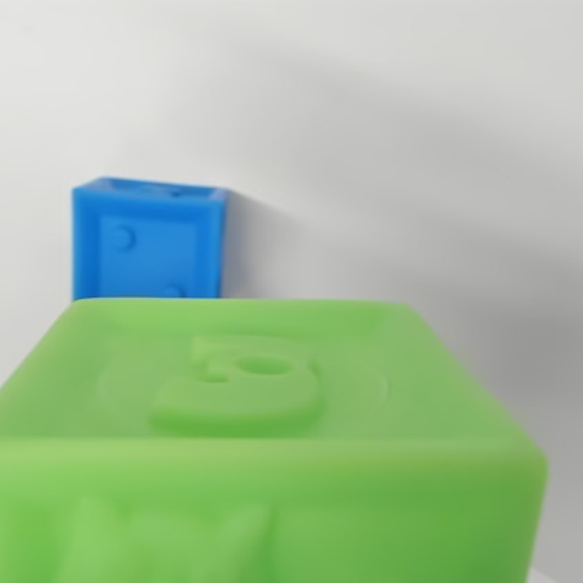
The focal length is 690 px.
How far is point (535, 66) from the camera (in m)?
0.28
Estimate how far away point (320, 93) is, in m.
0.28
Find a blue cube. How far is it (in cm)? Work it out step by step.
Location: (147, 239)
Edge pixels: (74, 238), (221, 238)
Size in the image = 221 - 74 = 147 px
True size: about 5.3 cm
Distance from the camera = focal length * true size / size in the image = 690 * 5.3 / 147 = 24.9 cm
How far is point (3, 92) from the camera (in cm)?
28.3
